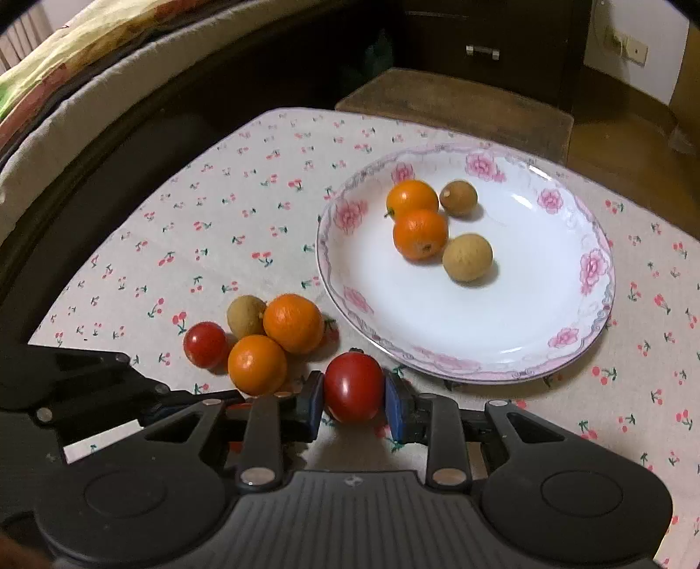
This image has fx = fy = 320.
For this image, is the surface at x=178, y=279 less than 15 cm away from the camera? no
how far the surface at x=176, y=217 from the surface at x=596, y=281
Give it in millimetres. 342 mm
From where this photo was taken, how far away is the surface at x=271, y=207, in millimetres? 261 mm
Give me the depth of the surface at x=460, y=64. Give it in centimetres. 69.6 cm
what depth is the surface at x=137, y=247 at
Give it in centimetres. 25.7 cm
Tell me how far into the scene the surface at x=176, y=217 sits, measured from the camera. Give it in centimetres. 27.1 cm
